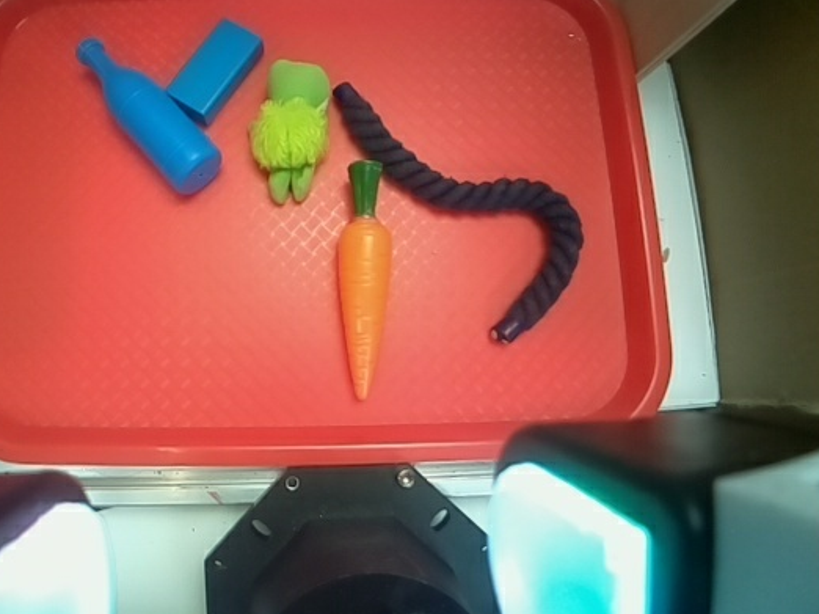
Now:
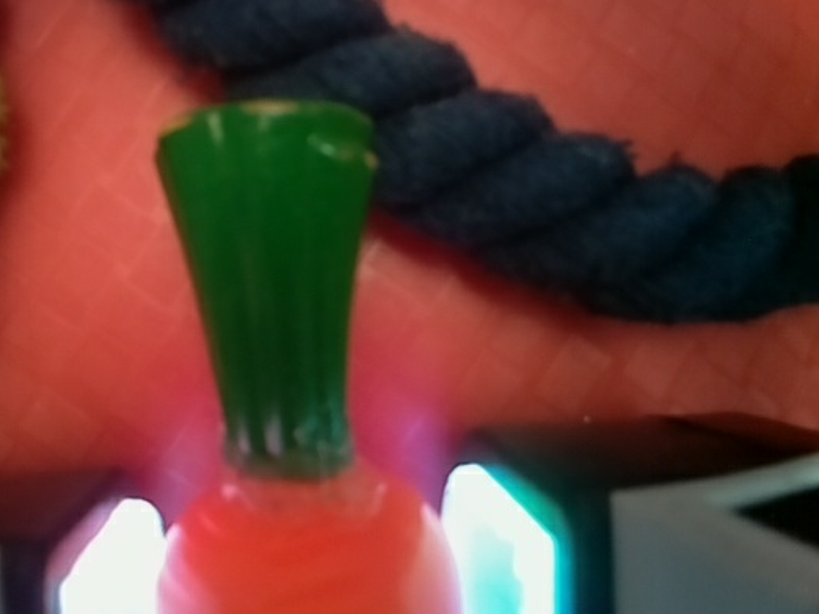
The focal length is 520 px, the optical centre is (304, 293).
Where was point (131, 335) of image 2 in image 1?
[342, 194]
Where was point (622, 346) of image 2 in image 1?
[441, 215]
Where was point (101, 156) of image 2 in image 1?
[342, 159]
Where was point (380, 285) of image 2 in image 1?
[393, 193]
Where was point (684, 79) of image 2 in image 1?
[463, 163]
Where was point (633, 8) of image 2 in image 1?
[454, 148]
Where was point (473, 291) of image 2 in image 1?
[411, 198]
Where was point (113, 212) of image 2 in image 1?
[343, 170]
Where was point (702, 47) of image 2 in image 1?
[469, 157]
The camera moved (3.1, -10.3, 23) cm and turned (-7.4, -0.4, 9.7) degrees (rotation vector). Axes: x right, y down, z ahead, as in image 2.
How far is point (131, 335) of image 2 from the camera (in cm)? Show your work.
In image 1: (342, 194)
Lens distortion: small
With the camera's turn undone = (342, 194) rotated by (7.4, 0.4, -9.7) degrees = (323, 117)
Disparity in y = 117 - 335 = -218 px
Pixels from centre = 117 - 293 = -176 px
Depth = (focal length * move down - pixels from centre * move ahead) / disparity = (520 * (-10.3) - (-176) * 23) / (-218) = (-5356 - (-4048)) / (-218) = -1308 / (-218) = 6.0 cm
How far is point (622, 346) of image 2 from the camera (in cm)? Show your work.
In image 1: (441, 215)
Lens distortion: too large to triangulate
Depth: about 6.2 cm
